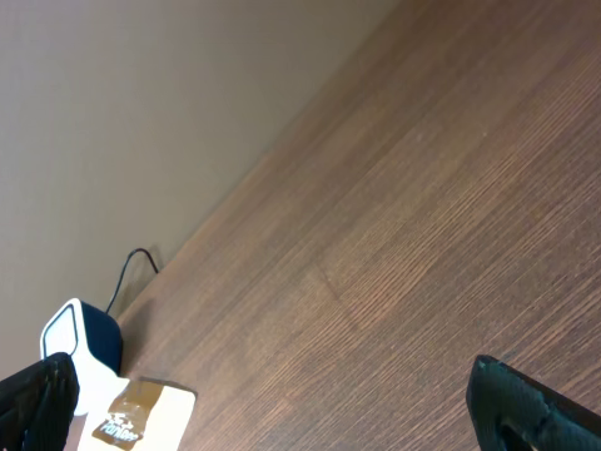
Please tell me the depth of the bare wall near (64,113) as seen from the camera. 0.509 metres.
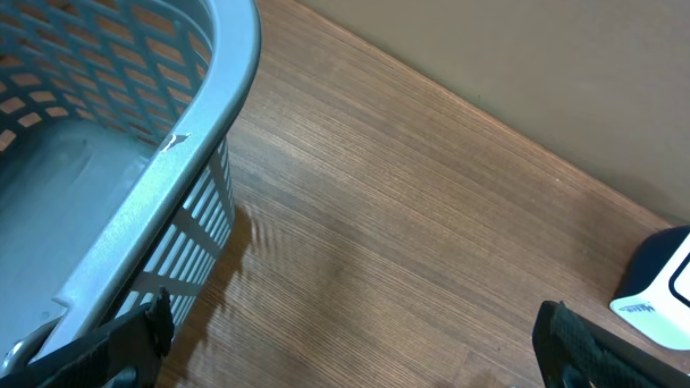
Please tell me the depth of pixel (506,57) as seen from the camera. 0.418 metres.
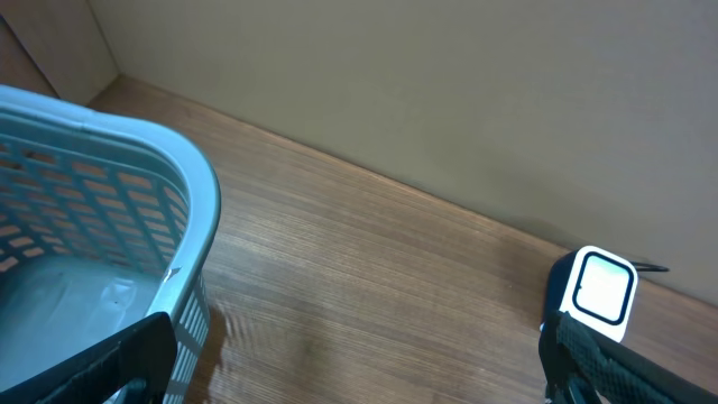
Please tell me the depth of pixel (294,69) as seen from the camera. 0.496 metres.
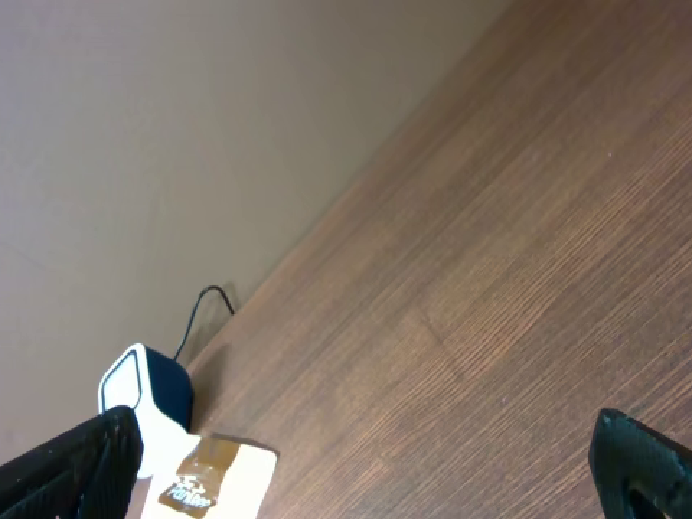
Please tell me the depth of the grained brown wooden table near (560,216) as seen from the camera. 0.303 metres.
